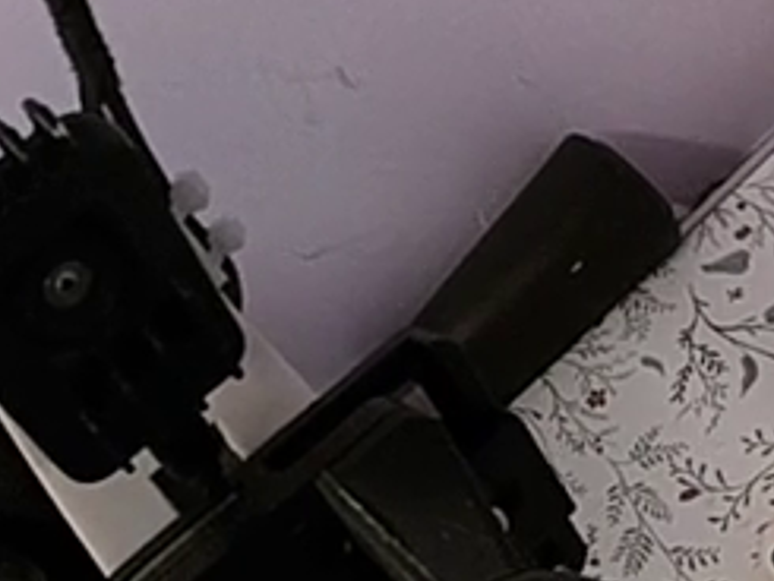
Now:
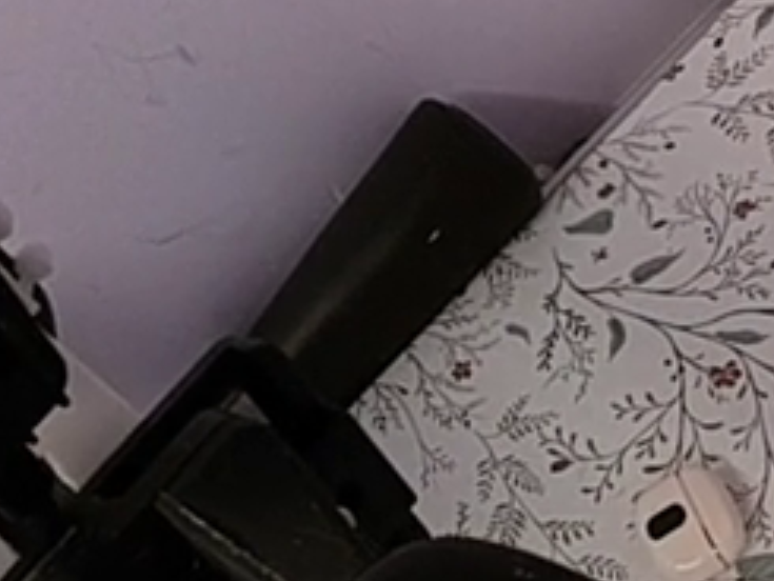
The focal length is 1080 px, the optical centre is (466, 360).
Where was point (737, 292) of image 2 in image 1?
out of view
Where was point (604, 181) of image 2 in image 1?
[742, 223]
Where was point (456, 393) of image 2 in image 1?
[590, 420]
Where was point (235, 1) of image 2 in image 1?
[394, 29]
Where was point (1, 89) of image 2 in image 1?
[164, 100]
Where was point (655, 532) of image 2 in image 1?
out of view
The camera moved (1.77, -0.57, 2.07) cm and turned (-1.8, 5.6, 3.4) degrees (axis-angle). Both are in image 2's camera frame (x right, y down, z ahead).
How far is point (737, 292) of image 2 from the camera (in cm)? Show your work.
Same point in image 1: out of view, so can't triangulate
Estimated depth ≈ 53.7 cm
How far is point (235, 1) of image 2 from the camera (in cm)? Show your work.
Same point in image 1: (394, 29)
Lens distortion: too large to triangulate
Estimated depth ≈ 58.4 cm
